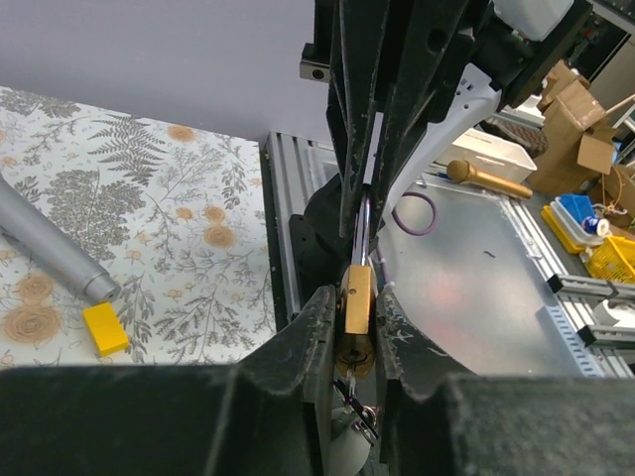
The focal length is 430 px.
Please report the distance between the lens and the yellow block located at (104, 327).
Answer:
About 43.0 centimeters from the camera.
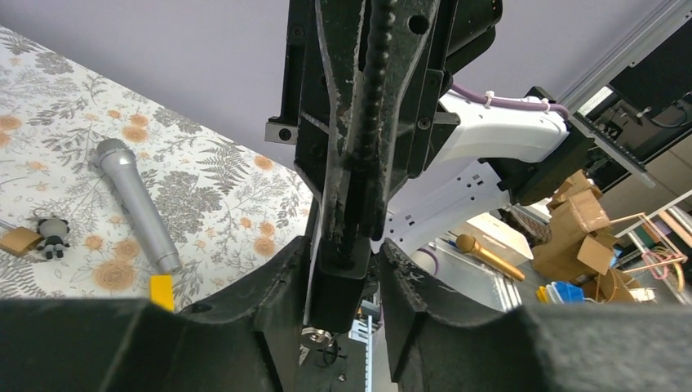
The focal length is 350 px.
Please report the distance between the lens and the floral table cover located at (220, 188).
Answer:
About 63.5 centimeters from the camera.
